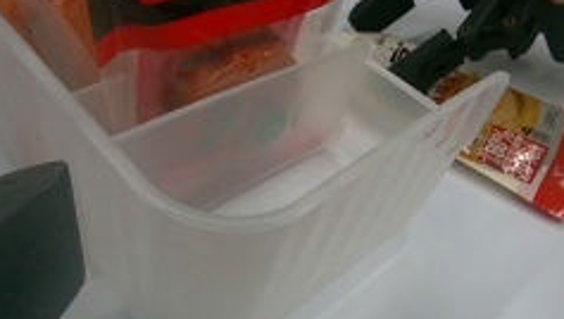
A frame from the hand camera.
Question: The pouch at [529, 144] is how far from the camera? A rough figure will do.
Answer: about 27 centimetres

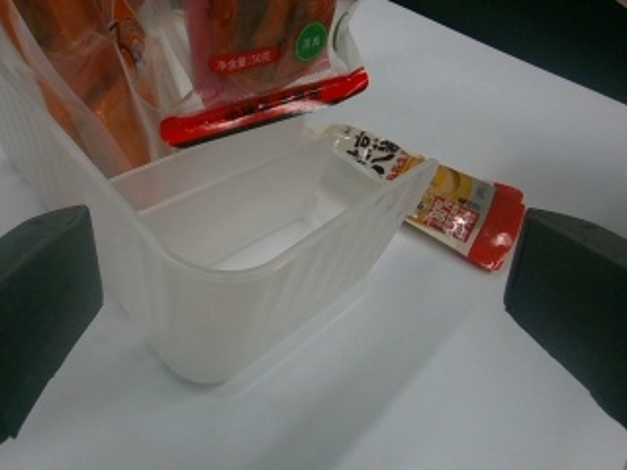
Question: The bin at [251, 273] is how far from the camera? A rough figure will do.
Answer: about 12 centimetres

